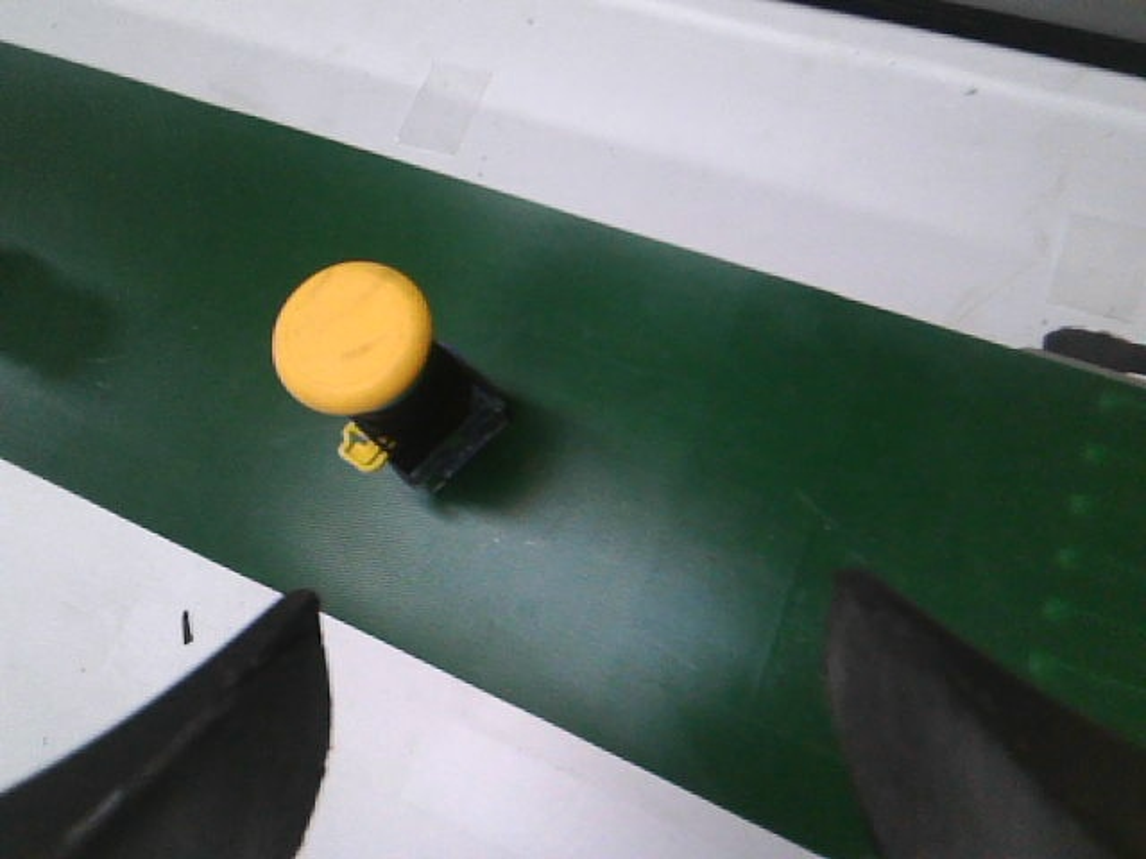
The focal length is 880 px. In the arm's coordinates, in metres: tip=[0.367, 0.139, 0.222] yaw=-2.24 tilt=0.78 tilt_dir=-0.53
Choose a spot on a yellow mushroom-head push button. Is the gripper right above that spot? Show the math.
Yellow mushroom-head push button: at (367, 367)
Where the gripper would land: (659, 722)
Offset right in the image ≈ -0.053 m
Offset up in the image ≈ 0.069 m
Image right, in the arm's axes = (cos(yaw), sin(yaw)) = (cos(-2.24), sin(-2.24)) = (-0.620, -0.784)
Image up, in the arm's axes = (-sin(yaw), cos(yaw)) = (0.784, -0.620)
Move = offset right · image right + offset up · image up = -0.053 · (-0.620, -0.784) + 0.069 · (0.784, -0.620) = (0.087, -0.001) m
New position = tip + move = (0.367, 0.139) + (0.087, -0.001) = (0.454, 0.138) m
Length of the move = √(0.087² + (-0.001)²) = 0.087 m
Lined up (within 0.02 m)? 0.087 ≥ 0.02, so no
